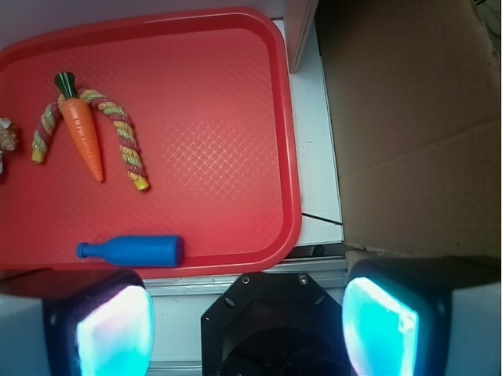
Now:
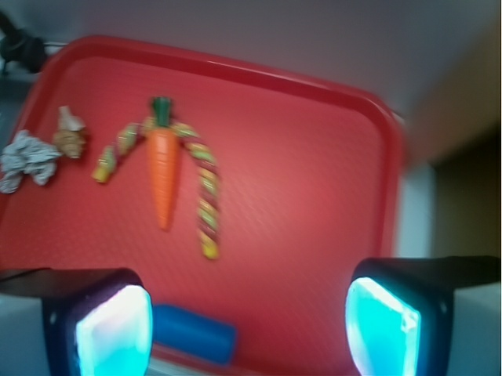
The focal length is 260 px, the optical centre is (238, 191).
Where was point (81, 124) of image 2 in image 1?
[8, 122]
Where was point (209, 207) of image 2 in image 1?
[130, 151]
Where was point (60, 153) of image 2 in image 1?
[1, 151]
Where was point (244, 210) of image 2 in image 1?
[161, 144]
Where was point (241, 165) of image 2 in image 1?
[149, 108]
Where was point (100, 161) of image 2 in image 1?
[33, 146]
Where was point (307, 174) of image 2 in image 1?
[206, 97]
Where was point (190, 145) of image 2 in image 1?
[101, 105]
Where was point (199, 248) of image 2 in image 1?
[134, 186]
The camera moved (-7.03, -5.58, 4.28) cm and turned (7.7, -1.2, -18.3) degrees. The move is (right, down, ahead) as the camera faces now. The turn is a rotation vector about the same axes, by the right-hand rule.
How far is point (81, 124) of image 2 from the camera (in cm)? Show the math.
Same point in image 1: (8, 122)
Lens distortion: too large to triangulate
Estimated depth ≈ 25.7 cm
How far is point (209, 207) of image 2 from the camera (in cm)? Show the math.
Same point in image 1: (130, 151)
Lens distortion: small
With the camera's turn undone = (130, 151) rotated by (-7.7, 1.2, 18.3) degrees = (150, 156)
Disparity in x = 150 − 209 = -59 px
Pixels from centre = 150 − 238 = -88 px
Depth = (focal length × move right − pixels from centre × move ahead) / disparity = (260 × (-7.03) − (-88) × 4.28) / (-59) = (-1827.8 − (-376.64)) / (-59) = -1451.16 / (-59) = 24.6 cm
